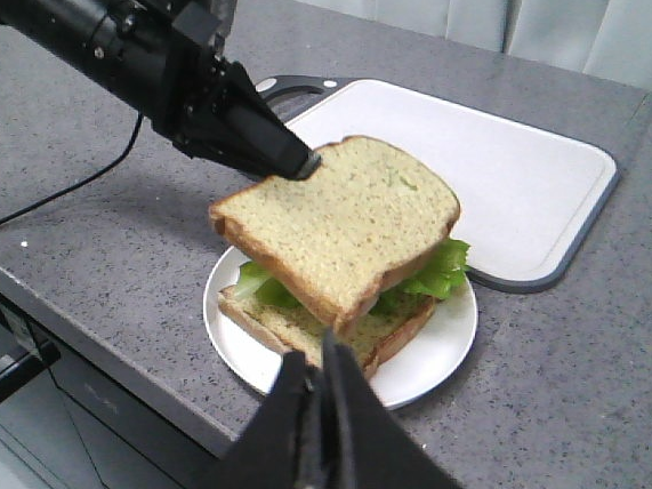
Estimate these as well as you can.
Quick sanity check: the plate at column 432, row 359 more than 0.19 meters out from the camera? Answer: Yes
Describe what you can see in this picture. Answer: A black robotic gripper holds a slice of bread over lettuce and another slice on a white plate, with a white cutting board behind it on a speckled grey countertop.
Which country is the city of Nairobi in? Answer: Nairobi is in Kenya.
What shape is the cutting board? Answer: A rectangle with rounded corners.
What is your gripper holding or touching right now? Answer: A black gripper is holding the top slice of bread over the lettuce.
The spot at pixel column 558, row 448 closer than the spot at pixel column 544, row 93? Answer: Yes
In terms of distance to the camera, which is greater: the spot at pixel column 572, row 191 or the spot at pixel column 177, row 112? Answer: The spot at pixel column 572, row 191
So how far away from us is the spot at pixel column 403, row 417 in this picture? Answer: 0.335 meters
